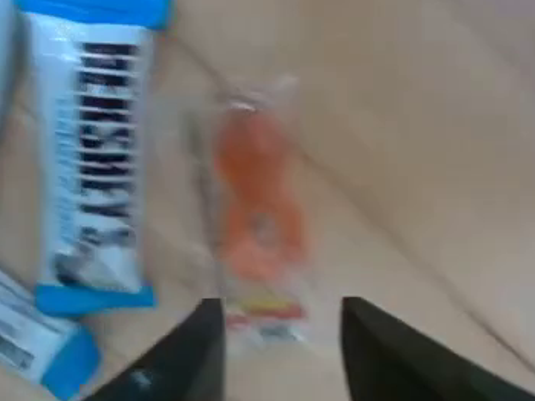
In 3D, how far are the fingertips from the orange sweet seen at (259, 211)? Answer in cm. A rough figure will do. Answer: approx. 4 cm
